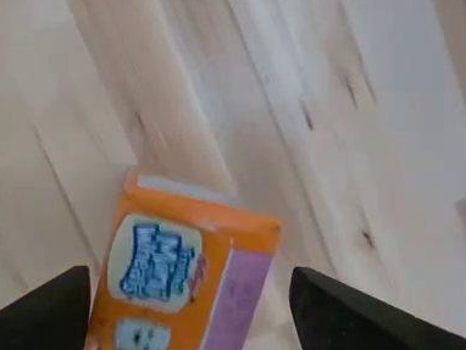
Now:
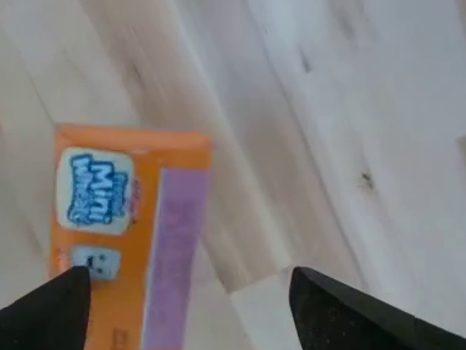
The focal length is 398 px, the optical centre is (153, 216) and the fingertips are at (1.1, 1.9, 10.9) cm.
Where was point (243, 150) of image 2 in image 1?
[243, 202]
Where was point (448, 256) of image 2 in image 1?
[448, 322]
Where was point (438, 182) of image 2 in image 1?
[438, 244]
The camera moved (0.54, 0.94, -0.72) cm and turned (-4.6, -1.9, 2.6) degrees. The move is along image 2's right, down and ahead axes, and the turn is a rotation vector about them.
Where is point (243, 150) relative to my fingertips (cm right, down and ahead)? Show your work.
Match in image 1: (243, 202)
Lens distortion: small
Corrected for the turn = (243, 202) rotated by (4.6, 1.9, -2.6) degrees = (256, 165)
Disparity in y = 165 - 150 = 15 px
Pixels from centre = 165 - 216 = -51 px
Depth = (focal length · move down - pixels from centre · move ahead) / disparity = (398 · 0.94 - (-51) · (-0.72)) / 15 = (374.12 - 36.72) / 15 = 337.4 / 15 = 22.5 cm
Right of the camera = (x - centre x) · depth / focal length = (243 - 153) · 22.5 / 398 = 5.1 cm
Down from the camera = (y - centre y) · depth / focal length = (150 - 216) · 22.5 / 398 = -3.7 cm
Offset = (right, down, depth) - fingertips = (5.1, -3.7, 22.5) - (1.1, 1.9, 10.9) = (4.0, -5.6, 11.6) cm
Between the fingers? no
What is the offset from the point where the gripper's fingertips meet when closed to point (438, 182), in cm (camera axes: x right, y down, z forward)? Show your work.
Match in image 1: (438, 244)
Lens distortion: small
Corrected for the turn = (438, 244) rotated by (4.6, 1.9, -2.6) degrees = (458, 199)
Disparity in x = 458 - 438 = 20 px
Pixels from centre = 458 - 153 = 305 px
Depth = (focal length · move right - pixels from centre · move ahead) / disparity = (398 · 0.54 - 305 · (-0.72)) / 20 = (214.92 - (-219.6)) / 20 = 434.52 / 20 = 21.7 cm
Right of the camera ≈ 15.7 cm
Down from the camera ≈ -1.9 cm
Offset = (right, down, depth) - fingertips = (15.7, -1.9, 21.7) - (1.1, 1.9, 10.9) = (14.6, -3.8, 10.8) cm
Between the fingers? no
